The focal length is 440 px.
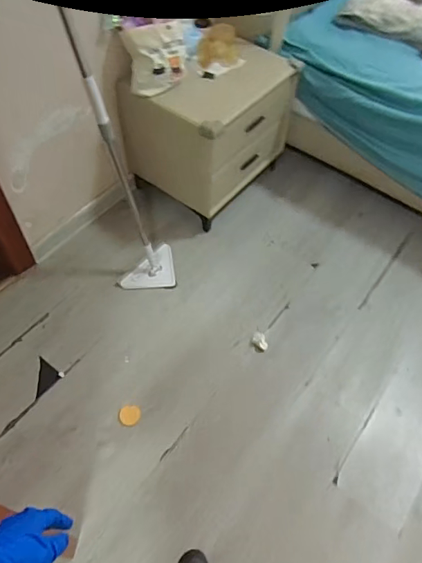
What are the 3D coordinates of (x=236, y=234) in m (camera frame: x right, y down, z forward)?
(0.095, -0.173, 1.619)

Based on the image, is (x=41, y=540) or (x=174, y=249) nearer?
(x=41, y=540)

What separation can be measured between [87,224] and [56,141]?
0.369 meters

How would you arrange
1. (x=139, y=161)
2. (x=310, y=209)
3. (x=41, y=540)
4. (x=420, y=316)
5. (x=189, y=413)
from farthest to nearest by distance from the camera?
(x=310, y=209) → (x=139, y=161) → (x=420, y=316) → (x=189, y=413) → (x=41, y=540)

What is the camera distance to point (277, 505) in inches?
44.89

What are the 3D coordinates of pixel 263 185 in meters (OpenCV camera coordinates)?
(0.214, -0.389, 1.792)

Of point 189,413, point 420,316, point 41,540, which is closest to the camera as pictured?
point 41,540

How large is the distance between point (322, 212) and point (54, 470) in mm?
1285

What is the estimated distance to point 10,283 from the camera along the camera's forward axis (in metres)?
1.478

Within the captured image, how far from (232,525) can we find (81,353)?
0.651 metres

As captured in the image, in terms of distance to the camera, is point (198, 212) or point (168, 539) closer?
point (168, 539)

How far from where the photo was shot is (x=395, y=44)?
1484mm

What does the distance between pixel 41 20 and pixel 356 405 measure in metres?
1.294

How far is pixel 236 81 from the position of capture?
1.409 metres

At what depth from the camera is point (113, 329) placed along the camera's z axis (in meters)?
1.410

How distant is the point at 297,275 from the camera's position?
60.65 inches

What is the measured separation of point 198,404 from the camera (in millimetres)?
1244

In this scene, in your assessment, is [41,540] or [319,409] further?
[319,409]

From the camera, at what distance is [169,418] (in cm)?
123.8

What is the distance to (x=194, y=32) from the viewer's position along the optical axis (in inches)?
56.51

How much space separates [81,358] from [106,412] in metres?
0.194

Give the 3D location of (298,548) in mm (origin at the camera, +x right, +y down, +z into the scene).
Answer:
(215, 654, 1089)

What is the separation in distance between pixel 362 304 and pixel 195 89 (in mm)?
874
